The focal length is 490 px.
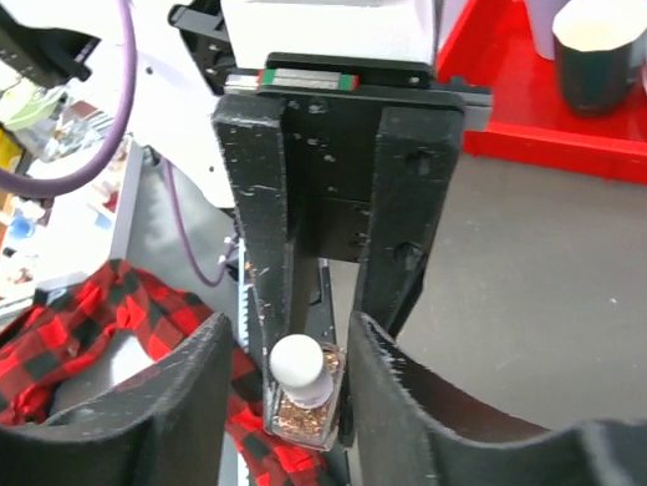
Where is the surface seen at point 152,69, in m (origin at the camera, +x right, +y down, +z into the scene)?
(-0.154, -0.156, 0.435)

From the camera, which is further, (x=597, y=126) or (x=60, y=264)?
(x=60, y=264)

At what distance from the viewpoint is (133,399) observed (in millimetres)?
82

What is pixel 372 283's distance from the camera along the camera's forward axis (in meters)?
0.160

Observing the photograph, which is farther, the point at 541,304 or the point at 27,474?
the point at 541,304

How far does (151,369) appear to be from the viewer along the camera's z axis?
0.098 m

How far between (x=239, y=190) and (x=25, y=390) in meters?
0.632

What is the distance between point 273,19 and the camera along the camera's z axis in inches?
5.39

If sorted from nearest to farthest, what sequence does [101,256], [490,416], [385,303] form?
[490,416]
[385,303]
[101,256]

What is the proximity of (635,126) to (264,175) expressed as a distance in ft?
1.782

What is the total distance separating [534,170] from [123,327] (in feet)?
1.827

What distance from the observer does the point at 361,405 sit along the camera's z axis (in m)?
0.109

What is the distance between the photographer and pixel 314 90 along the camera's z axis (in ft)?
0.459

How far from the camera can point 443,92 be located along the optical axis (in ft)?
0.448

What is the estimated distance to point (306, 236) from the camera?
0.602 ft

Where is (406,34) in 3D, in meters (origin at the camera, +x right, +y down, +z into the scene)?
(0.022, -0.057, 0.134)

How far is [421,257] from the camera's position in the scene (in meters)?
0.155

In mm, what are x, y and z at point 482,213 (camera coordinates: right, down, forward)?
(183, -34, 571)

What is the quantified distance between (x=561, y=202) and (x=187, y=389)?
0.539 m

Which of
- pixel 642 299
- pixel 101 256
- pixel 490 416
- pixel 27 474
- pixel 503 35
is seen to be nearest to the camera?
pixel 27 474

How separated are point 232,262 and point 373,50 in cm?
56.7

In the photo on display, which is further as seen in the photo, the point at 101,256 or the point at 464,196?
the point at 101,256

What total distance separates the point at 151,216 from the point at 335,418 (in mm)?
707
